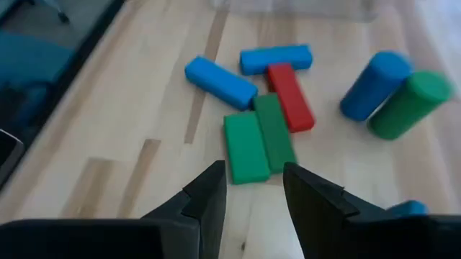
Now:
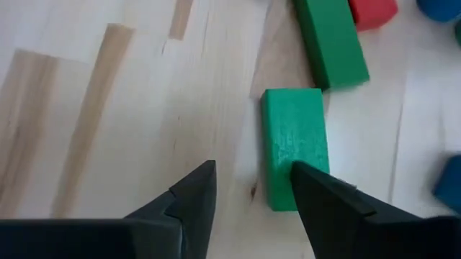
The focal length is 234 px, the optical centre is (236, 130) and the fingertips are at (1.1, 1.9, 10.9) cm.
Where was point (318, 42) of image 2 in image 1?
[266, 142]
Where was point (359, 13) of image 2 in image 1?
[291, 123]
